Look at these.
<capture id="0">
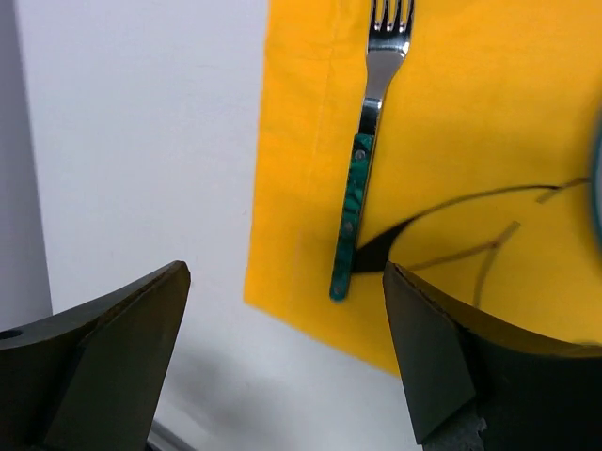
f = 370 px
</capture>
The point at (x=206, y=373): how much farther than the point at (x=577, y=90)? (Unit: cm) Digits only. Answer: 19.6
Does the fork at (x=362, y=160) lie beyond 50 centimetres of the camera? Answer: no
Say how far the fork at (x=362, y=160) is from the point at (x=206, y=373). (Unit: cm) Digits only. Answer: 26.9
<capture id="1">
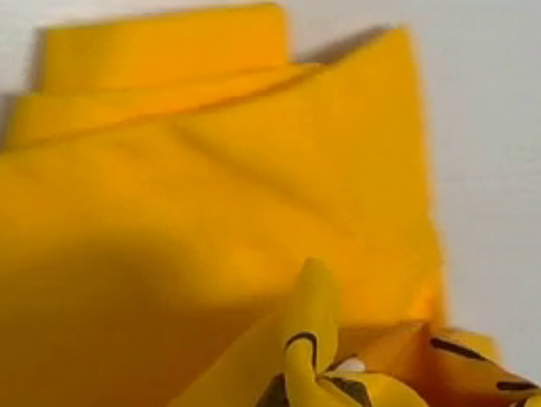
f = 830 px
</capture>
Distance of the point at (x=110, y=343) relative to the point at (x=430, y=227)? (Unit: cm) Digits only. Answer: 10.1
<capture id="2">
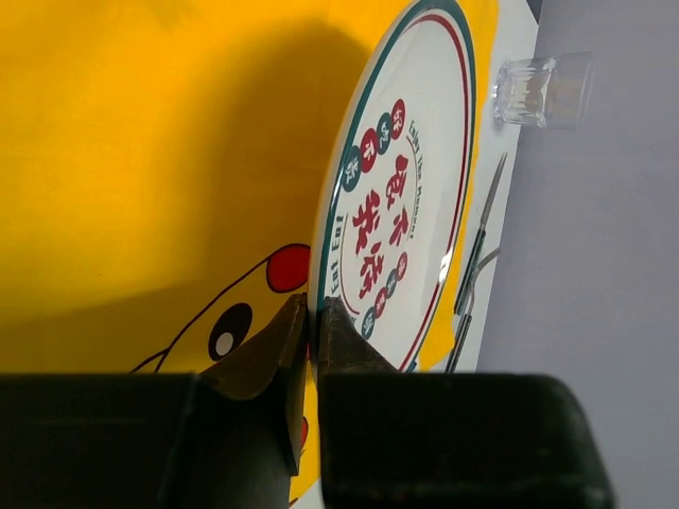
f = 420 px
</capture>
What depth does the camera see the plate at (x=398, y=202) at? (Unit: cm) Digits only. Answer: 22.9
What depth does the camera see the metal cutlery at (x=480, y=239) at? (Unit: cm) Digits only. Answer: 54.1
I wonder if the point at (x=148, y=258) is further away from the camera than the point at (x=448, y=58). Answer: no
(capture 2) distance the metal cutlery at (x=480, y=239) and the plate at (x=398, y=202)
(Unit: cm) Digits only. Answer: 34.9
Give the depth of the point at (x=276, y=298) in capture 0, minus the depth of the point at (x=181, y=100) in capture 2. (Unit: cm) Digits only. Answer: 14.6
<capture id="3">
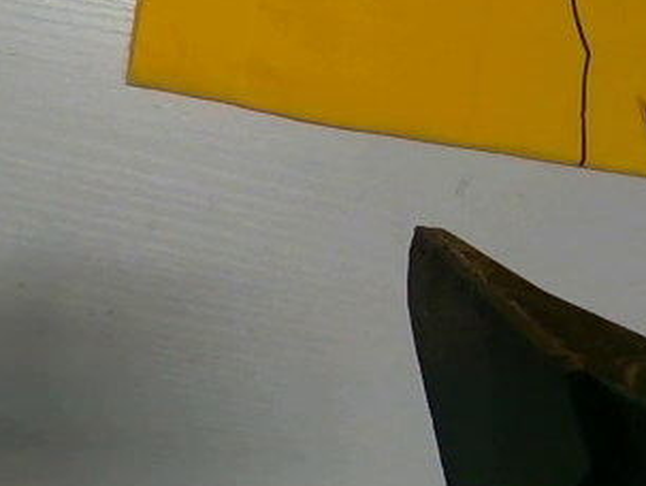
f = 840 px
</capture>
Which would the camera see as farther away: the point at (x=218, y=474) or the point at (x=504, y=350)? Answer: point at (x=218, y=474)
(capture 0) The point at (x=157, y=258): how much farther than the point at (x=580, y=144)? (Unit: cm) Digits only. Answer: 18.4
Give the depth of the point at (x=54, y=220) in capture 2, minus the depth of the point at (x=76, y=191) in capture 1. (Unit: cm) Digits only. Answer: -6.5
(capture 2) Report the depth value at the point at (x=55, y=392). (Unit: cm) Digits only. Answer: 3.3
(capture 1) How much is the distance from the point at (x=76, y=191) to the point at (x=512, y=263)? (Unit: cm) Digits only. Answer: 15.7
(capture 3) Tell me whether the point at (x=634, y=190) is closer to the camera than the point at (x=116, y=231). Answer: no
